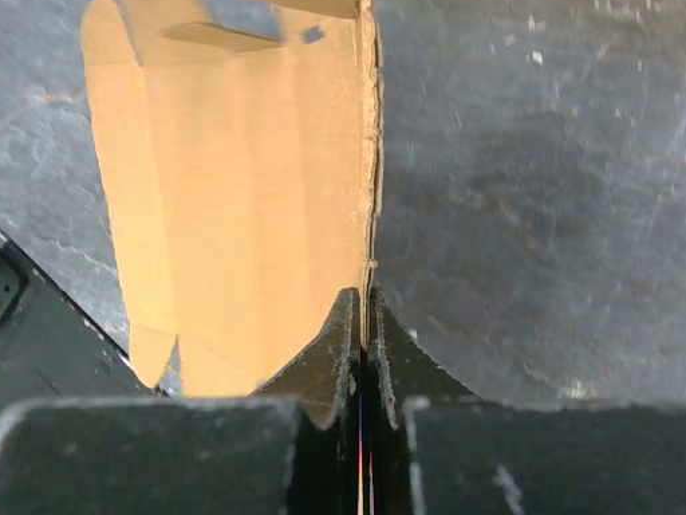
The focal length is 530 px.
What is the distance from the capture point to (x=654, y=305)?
0.30m

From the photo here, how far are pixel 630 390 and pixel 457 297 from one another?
11.5 cm

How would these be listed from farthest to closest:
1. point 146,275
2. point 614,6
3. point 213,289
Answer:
point 614,6
point 146,275
point 213,289

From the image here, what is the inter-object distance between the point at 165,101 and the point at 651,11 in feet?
1.00

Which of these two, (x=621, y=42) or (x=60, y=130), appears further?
(x=60, y=130)

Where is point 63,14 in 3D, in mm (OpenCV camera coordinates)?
(-264, -231, 498)

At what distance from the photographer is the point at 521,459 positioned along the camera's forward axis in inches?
1.25

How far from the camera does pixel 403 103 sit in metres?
0.37

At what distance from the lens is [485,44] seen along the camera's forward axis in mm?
352

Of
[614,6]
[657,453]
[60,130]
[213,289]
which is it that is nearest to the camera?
[657,453]

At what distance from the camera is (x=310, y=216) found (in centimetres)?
25.9

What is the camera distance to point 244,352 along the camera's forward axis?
0.28 m

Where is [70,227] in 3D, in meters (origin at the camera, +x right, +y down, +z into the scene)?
(-0.236, -0.026, 0.464)

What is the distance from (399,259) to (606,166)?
14.4 cm

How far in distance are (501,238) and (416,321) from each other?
7.8cm

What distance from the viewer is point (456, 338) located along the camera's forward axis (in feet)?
1.11

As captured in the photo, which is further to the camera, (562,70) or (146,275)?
(562,70)

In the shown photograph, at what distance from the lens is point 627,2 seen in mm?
321

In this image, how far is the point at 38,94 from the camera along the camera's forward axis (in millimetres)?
497

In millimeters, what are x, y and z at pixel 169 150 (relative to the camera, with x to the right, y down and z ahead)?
(-96, -59, 294)

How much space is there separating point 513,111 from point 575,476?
1.127ft

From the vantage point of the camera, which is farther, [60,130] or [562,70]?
[60,130]

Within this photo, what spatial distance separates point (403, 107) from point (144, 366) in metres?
0.24
